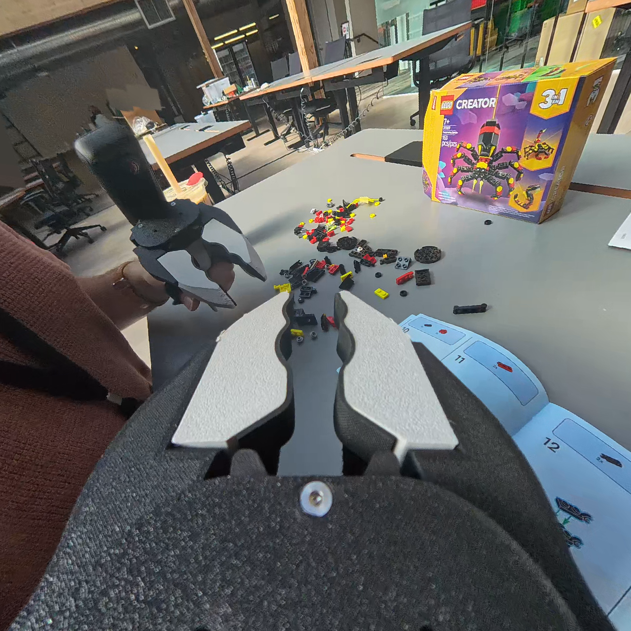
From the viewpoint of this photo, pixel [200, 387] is 0.076 m away.
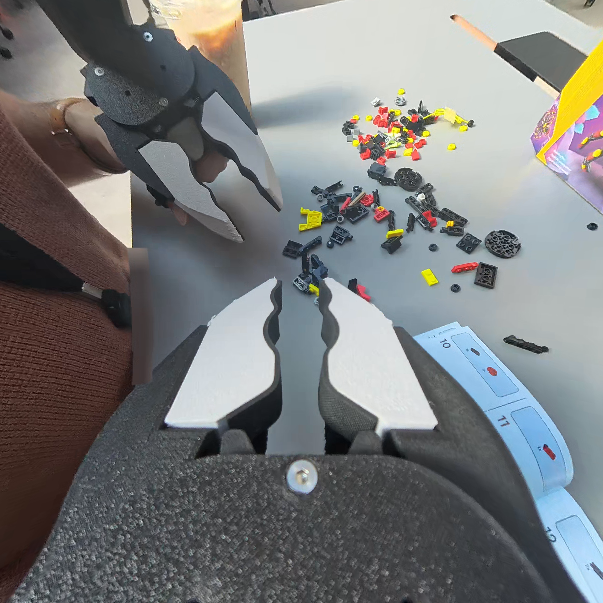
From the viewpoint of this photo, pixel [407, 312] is 0.234 m away.
